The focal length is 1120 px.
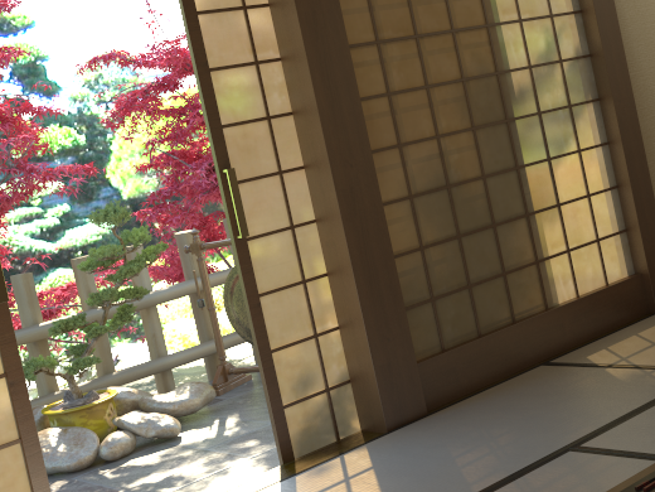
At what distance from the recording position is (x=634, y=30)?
6.41 m

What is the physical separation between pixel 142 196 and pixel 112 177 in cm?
36

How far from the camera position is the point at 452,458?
14.5 ft

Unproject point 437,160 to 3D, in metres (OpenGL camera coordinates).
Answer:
(0.54, 0.42, -5.43)

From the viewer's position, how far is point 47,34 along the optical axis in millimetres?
10779

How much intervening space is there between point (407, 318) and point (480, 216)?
2.32ft

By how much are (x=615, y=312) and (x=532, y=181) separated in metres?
0.90

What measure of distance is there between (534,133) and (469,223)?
0.70 metres

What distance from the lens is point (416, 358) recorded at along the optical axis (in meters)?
5.27

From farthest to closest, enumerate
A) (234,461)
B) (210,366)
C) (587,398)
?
(210,366)
(234,461)
(587,398)

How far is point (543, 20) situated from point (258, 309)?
2.36m

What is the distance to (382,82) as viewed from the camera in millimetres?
5242

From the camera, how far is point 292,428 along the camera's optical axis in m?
4.96

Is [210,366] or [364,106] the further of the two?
[210,366]

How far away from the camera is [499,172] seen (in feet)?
18.6

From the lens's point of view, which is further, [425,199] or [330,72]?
[425,199]

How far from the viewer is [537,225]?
583 centimetres

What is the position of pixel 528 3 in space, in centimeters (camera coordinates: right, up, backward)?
(107, 130, -590)

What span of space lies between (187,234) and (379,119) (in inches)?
109

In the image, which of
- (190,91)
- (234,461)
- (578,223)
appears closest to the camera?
(234,461)

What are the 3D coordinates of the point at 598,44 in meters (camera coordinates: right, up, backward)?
(1.50, 1.11, -6.12)

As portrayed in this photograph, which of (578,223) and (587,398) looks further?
(578,223)

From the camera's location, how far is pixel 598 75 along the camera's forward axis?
243 inches
